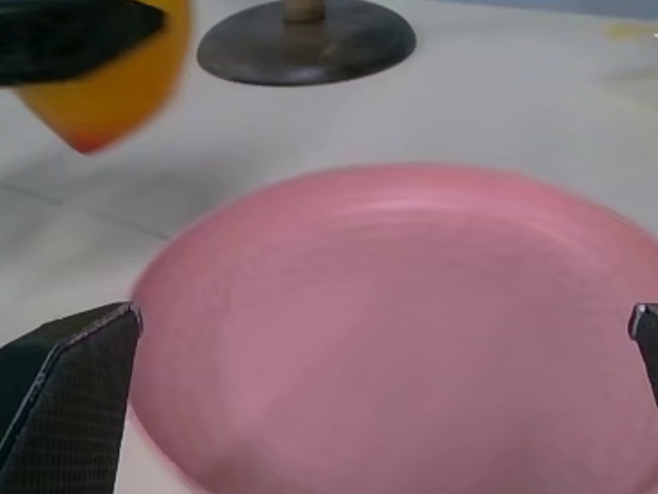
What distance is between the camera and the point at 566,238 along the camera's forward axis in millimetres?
304

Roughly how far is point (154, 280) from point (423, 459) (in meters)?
0.125

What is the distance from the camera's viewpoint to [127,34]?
21.2cm

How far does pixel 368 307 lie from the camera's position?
0.914 feet

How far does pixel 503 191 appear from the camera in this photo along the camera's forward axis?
326 mm

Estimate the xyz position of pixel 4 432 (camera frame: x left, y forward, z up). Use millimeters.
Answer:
(30, 63, -17)

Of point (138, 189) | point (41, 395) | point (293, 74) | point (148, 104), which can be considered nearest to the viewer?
point (41, 395)

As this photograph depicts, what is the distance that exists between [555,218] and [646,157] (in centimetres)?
10.4

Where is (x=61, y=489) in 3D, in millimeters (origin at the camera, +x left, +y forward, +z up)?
(28, 70, -25)

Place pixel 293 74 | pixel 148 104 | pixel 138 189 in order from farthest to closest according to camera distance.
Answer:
pixel 293 74 → pixel 138 189 → pixel 148 104

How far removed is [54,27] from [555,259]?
209mm

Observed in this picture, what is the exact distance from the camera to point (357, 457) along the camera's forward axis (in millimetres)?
214

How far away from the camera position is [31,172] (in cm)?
40.8

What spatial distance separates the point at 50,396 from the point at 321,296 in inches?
8.53

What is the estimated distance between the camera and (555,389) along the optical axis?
0.235 metres

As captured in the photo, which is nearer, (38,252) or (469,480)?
(469,480)

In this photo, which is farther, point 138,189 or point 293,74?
point 293,74

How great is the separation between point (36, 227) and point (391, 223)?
17.9 centimetres

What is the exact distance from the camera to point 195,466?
21.0cm

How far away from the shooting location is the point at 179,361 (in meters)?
0.247

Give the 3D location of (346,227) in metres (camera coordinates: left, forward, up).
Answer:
(-0.008, 0.323, 0.009)

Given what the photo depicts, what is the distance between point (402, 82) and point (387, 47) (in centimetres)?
4.8

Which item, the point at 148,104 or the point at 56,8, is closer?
the point at 56,8
